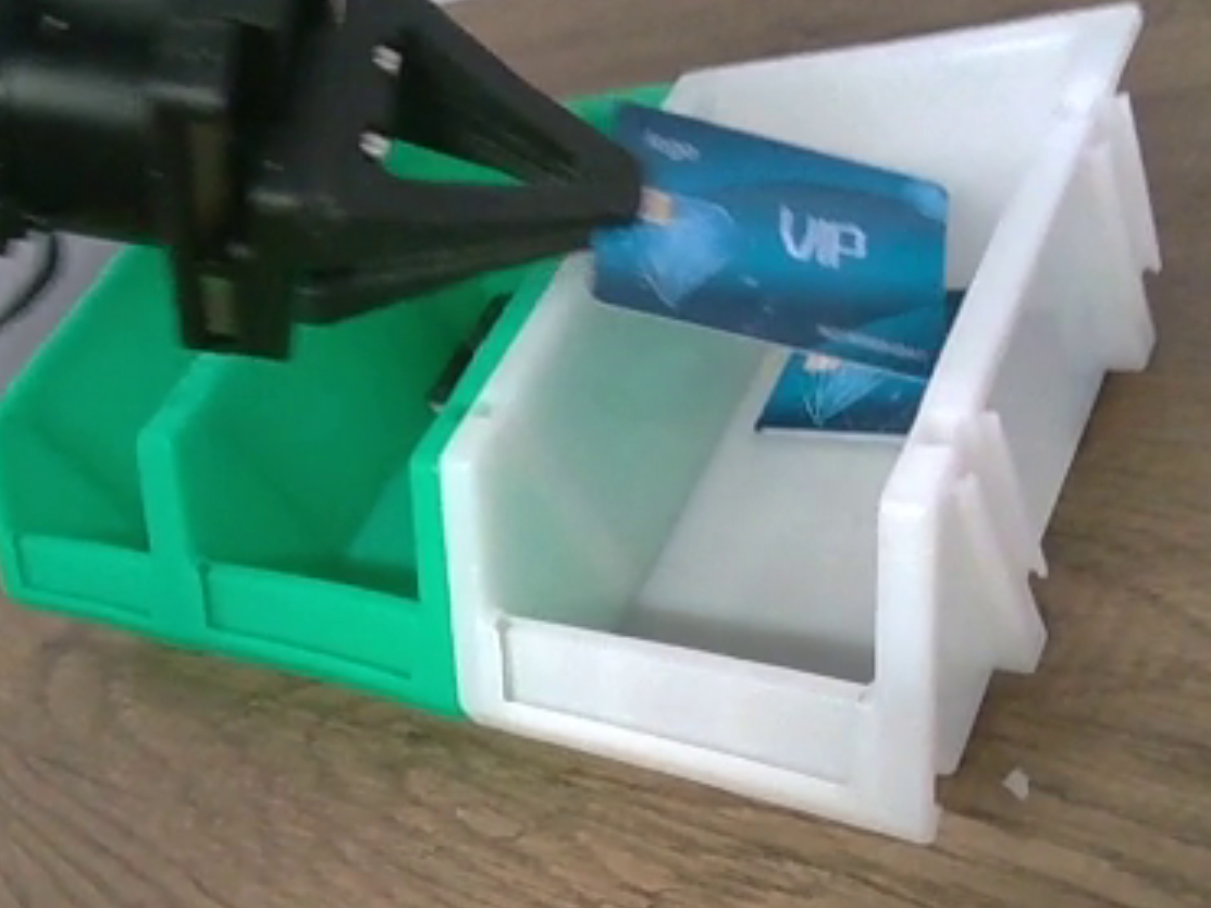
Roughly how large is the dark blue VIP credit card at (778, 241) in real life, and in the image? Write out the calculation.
Physical size ≈ 7.4 cm
Opposite edges: (644, 208), (945, 282)
Size in pixels = √((945 − 644)² + (282 − 208)²) = 310 px
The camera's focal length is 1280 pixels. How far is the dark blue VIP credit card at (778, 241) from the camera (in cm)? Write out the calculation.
Distance = focal length × physical size / size in pixels = 1280 × 7.4 / 310 = 30.6 cm
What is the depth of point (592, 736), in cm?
29.4
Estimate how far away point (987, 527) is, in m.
0.234
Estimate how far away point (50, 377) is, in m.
0.470
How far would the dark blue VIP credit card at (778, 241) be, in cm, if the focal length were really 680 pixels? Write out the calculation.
Distance = focal length × physical size / size in pixels = 680 × 7.4 / 310 = 16.2 cm
